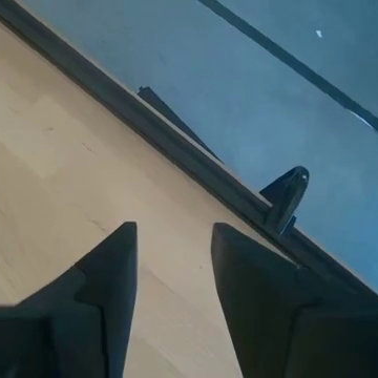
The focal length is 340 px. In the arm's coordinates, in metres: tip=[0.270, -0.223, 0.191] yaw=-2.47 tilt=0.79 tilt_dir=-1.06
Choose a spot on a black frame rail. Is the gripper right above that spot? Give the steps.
Black frame rail: at (150, 113)
Going straight down, the gripper lands at: (114, 305)
Gap right in the image ~ 0.027 m
Gap up in the image ~ 0.180 m
Image right, in the arm's axes = (cos(yaw), sin(yaw)) = (cos(-2.47), sin(-2.47)) = (-0.783, -0.622)
Image up, in the arm's axes = (-sin(yaw), cos(yaw)) = (0.622, -0.783)
Move = gap right * image right + gap up * image up = 0.027 * (-0.783, -0.622) + 0.180 * (0.622, -0.783) = (0.091, -0.158) m
Target = tip + move = (0.270, -0.223) + (0.091, -0.158) = (0.361, -0.381) m
Length of the move = sqrt(0.091**2 + (-0.158)**2) = 0.182 m
Lined up (within 0.02 m)? 0.182 >= 0.02, so no
